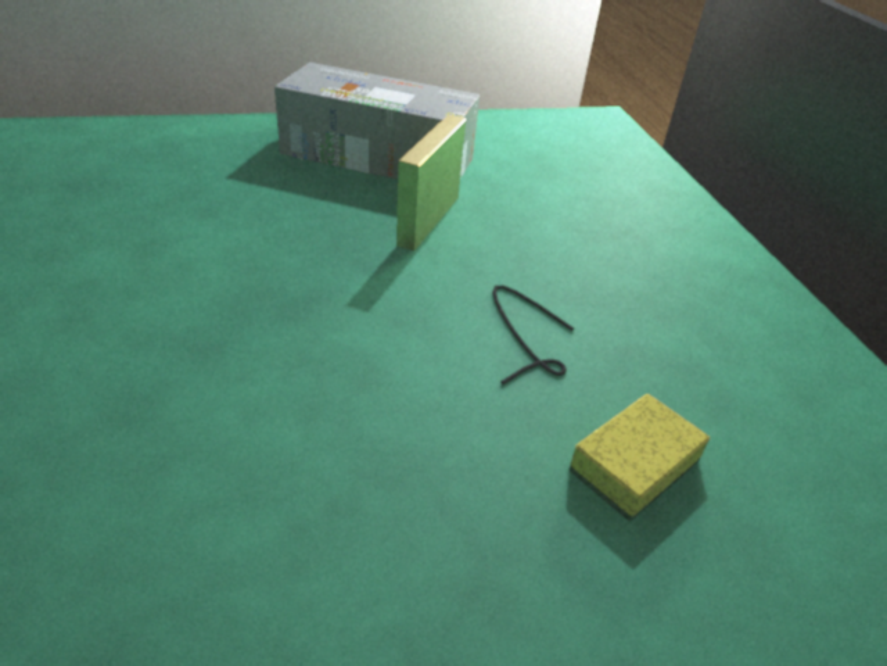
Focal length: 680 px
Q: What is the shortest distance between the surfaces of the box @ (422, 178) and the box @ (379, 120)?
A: ~1.2 centimeters
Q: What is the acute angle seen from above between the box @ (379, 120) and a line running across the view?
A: ~17 degrees
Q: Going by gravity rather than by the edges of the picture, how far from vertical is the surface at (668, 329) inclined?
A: ~90 degrees
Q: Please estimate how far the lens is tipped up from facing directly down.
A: ~50 degrees
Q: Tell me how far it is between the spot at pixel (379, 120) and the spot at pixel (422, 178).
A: ~17.6 centimeters
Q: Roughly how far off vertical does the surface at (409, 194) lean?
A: ~1 degree
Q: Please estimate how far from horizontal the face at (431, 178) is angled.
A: ~90 degrees
